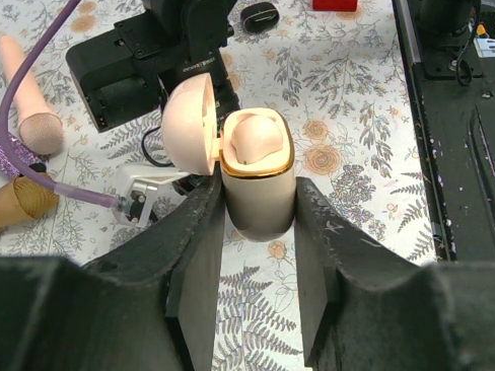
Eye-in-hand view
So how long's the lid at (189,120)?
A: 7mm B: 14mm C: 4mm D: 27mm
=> D
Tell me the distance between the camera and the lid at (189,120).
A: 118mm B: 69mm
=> A
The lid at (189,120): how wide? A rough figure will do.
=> 16mm
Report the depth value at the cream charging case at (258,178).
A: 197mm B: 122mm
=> B
